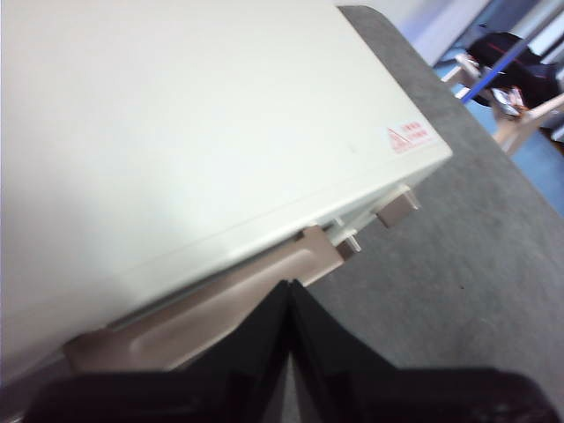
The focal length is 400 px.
how far apart pixel (305, 392) and pixel (13, 253)
I need it in centimeters.
=> 12
Between pixel (54, 260) and pixel (448, 310), what's closest to the camera?
=> pixel (54, 260)
How do pixel (13, 253) and pixel (207, 178) compare, which is closer to the camera?
=> pixel (13, 253)
Which is closer to the camera if you compare pixel (266, 233) and pixel (305, 392)?
=> pixel (305, 392)
